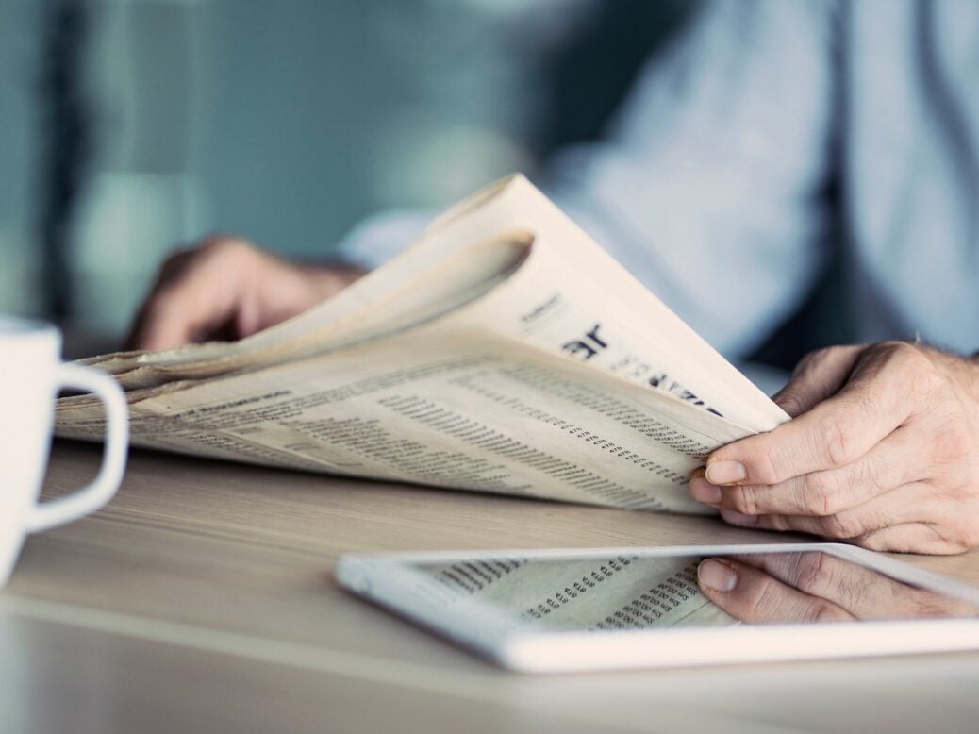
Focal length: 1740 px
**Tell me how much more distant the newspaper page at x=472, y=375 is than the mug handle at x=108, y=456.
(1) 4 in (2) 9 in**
(1)

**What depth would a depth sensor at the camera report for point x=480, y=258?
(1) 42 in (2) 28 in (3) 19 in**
(2)

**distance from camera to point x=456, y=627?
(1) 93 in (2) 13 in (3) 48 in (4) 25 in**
(4)

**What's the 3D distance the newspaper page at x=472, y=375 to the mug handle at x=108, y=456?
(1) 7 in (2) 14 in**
(1)

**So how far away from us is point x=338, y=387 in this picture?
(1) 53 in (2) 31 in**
(2)

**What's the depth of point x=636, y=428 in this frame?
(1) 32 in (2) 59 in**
(1)

